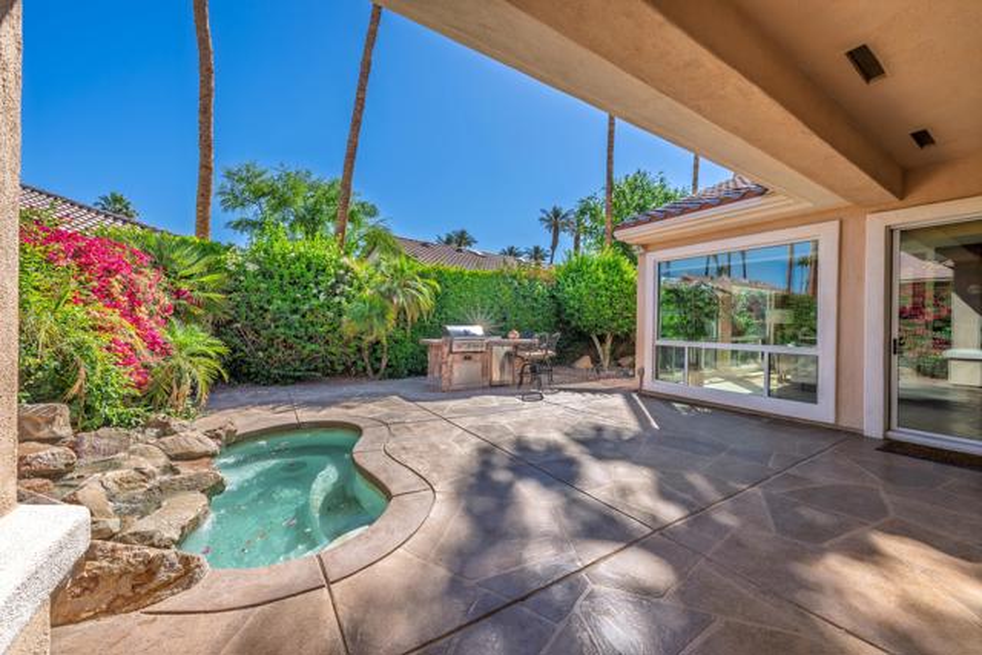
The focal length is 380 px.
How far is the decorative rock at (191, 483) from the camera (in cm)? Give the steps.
Edges: (158, 483), (224, 483)
Real size ≈ 49.3 cm
Size in the image = 224 - 158 = 66 px
Distance from the camera = focal length * real size / size in the image = 380 * 49.3 / 66 = 283.8 cm
